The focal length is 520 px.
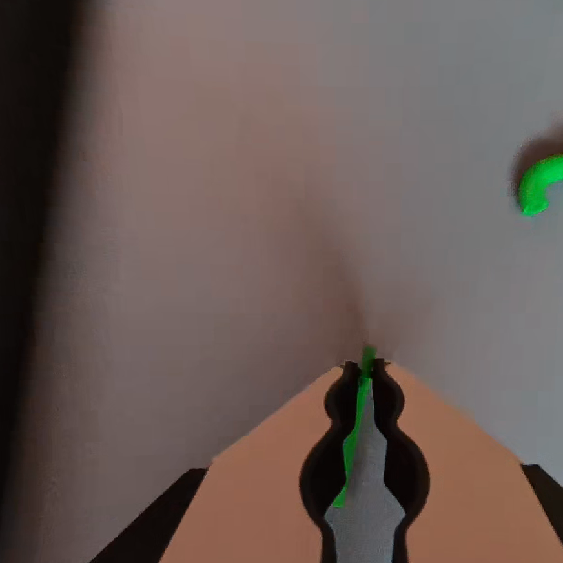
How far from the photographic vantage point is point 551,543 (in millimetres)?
66

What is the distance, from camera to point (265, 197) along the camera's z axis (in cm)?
16.9

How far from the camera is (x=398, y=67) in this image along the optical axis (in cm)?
18.3

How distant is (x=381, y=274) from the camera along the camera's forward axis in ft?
0.54

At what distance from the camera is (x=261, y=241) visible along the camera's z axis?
0.17 m

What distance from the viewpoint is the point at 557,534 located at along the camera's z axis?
0.222 feet

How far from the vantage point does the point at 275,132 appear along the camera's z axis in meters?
0.17

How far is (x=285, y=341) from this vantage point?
0.515 feet
